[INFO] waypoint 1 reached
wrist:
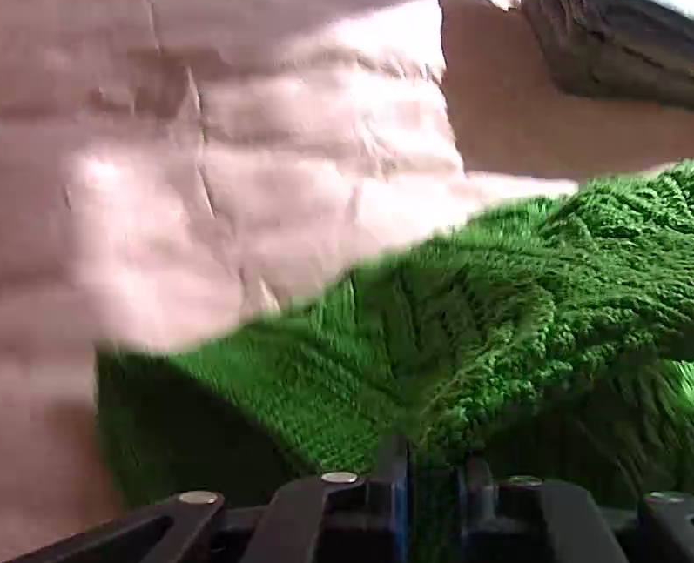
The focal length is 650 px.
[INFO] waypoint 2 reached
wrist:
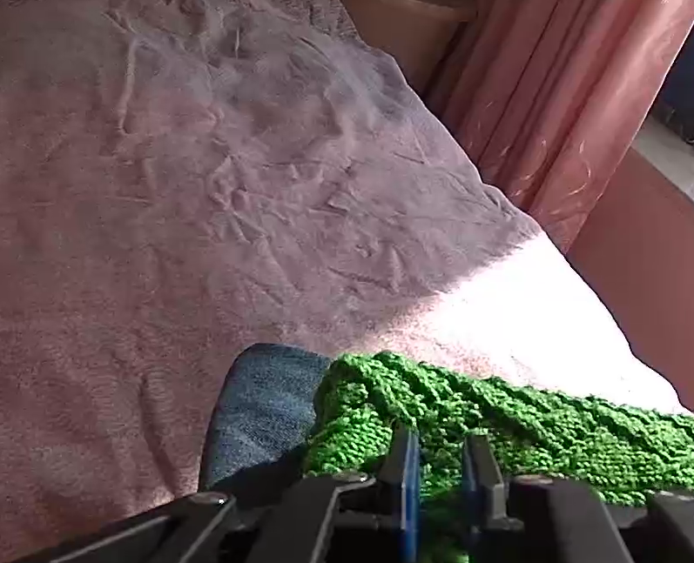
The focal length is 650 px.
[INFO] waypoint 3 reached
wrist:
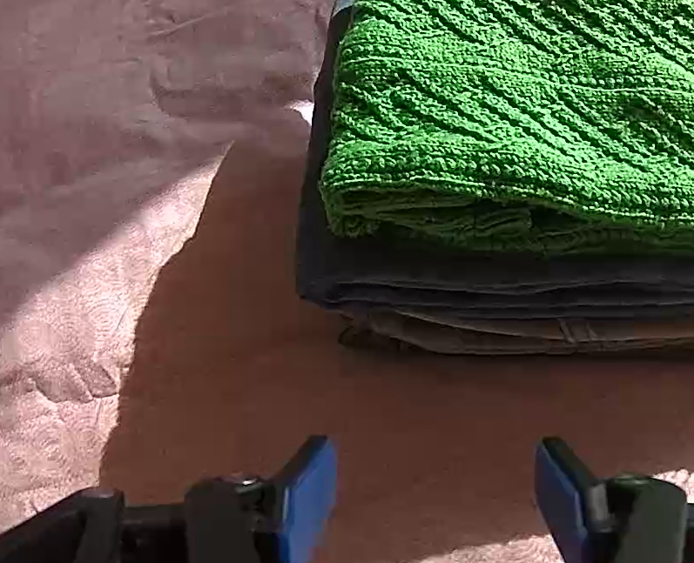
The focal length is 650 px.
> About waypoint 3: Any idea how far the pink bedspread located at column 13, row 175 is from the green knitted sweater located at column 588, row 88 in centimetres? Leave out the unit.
41.6
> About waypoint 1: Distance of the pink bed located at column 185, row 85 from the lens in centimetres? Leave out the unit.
44.8
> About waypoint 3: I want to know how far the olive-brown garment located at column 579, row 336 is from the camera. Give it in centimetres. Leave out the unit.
30.4
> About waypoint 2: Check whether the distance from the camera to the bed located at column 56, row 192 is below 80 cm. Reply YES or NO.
YES
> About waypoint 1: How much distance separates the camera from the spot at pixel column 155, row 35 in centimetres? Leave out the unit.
47.7
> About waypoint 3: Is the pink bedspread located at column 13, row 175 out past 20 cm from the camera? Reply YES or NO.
YES
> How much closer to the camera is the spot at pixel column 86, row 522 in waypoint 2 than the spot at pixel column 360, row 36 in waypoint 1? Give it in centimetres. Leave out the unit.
28.3
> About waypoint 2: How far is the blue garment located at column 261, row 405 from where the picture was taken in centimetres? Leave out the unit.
20.4
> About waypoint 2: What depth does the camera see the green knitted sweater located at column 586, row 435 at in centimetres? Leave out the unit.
16.7
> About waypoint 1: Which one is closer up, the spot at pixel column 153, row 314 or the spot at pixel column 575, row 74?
spot at pixel column 153, row 314
